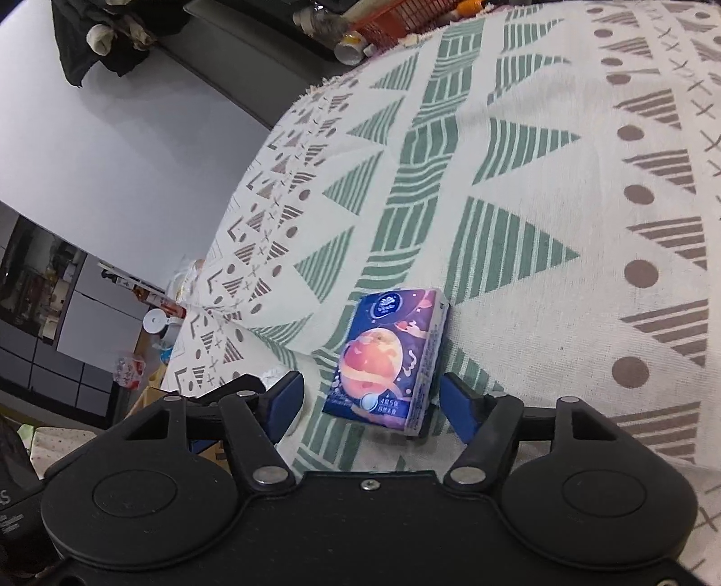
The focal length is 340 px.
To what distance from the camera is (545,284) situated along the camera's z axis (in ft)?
0.477

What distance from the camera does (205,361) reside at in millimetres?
377

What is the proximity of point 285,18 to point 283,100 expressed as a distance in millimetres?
823

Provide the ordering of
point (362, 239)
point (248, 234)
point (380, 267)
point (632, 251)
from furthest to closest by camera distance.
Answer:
point (248, 234), point (362, 239), point (380, 267), point (632, 251)

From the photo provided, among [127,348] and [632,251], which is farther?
[127,348]

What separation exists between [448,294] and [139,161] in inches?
55.32

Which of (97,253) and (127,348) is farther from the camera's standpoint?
(127,348)

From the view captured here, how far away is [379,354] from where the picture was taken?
0.158 meters

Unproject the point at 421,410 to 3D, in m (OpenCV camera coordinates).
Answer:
(0.023, 0.051, 0.145)

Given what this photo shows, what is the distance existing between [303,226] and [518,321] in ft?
0.809

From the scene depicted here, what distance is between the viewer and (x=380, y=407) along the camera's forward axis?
14.2 cm

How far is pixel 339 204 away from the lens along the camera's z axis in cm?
30.3

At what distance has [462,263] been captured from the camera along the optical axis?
18.0 centimetres

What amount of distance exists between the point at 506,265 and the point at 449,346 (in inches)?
2.02

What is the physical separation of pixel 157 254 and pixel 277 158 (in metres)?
1.007

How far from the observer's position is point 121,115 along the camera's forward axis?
0.932 metres

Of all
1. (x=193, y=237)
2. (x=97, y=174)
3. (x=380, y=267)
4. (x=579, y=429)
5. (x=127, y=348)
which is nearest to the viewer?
(x=579, y=429)

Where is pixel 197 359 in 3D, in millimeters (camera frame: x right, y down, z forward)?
(-225, 82, 395)

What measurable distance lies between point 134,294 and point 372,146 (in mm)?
2430

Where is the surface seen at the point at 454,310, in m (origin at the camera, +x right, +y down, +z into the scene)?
(0.044, 0.007, 0.173)

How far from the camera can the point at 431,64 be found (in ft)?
0.965

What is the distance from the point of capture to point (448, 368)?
0.164m

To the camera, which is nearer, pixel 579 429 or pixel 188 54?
pixel 579 429
